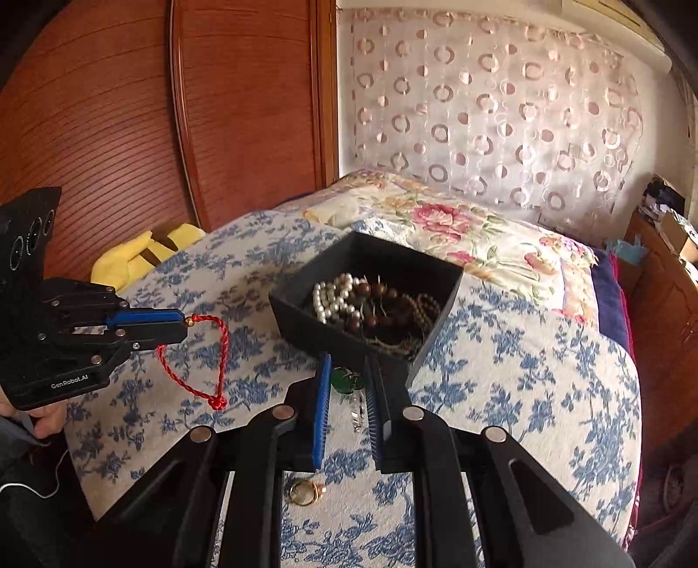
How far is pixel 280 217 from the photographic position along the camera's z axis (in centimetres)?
45.0

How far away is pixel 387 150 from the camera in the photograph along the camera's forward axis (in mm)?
1956

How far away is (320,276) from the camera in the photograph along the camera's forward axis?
26.4 centimetres

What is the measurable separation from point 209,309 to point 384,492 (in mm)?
258

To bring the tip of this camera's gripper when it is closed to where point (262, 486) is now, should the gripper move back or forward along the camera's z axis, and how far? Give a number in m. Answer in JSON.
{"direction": "back", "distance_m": 0.079}

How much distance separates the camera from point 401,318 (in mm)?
235

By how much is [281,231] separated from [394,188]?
1018mm

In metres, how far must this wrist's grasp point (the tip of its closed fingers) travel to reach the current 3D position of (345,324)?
0.106

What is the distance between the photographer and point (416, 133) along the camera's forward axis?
5.695ft

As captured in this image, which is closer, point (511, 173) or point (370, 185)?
point (370, 185)

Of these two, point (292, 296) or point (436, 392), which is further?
point (292, 296)

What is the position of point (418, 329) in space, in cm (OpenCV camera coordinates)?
(6.4, 3.1, 23.5)

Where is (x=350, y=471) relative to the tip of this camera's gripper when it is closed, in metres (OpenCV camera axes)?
(0.001, 0.086, 0.029)

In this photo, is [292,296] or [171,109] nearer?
[292,296]

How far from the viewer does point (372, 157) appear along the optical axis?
6.747 ft

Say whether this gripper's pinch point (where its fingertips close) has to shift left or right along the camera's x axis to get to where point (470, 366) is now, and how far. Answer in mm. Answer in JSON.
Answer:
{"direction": "right", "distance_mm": 109}

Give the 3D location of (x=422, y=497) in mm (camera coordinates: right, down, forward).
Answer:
(18, 47, 48)

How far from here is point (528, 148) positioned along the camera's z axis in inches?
52.15

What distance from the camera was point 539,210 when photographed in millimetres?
1526

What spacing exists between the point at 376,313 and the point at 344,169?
2321mm

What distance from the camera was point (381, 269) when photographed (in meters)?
0.285

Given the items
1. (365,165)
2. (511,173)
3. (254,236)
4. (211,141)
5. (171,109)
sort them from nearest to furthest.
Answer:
(254,236)
(171,109)
(211,141)
(511,173)
(365,165)

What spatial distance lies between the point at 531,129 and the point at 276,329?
199.2 cm

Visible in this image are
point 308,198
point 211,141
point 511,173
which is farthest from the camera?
point 511,173

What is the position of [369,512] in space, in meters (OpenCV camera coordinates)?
(0.014, 0.143, 0.134)

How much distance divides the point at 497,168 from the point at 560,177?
488 mm

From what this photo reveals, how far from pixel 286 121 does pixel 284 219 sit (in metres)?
0.866
